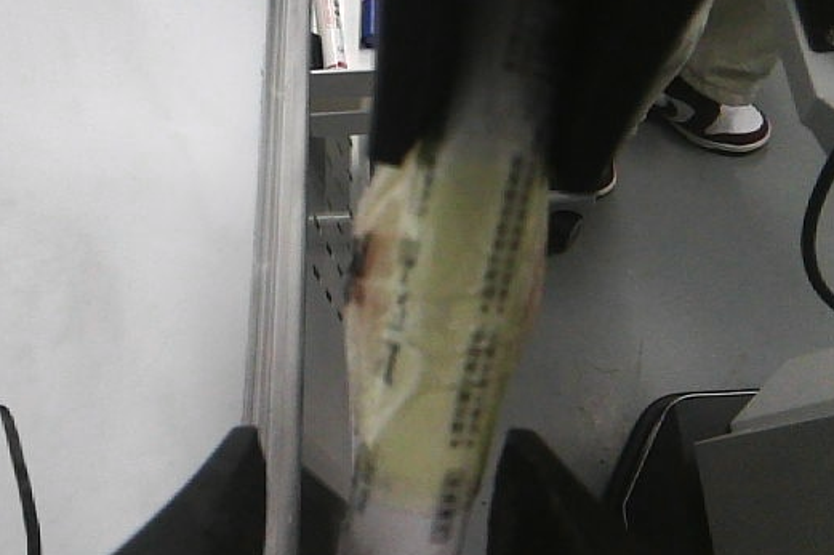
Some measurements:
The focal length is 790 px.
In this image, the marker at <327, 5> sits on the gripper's left.
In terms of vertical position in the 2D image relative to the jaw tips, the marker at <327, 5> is further up.
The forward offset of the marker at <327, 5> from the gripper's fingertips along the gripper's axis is 0.436 m.
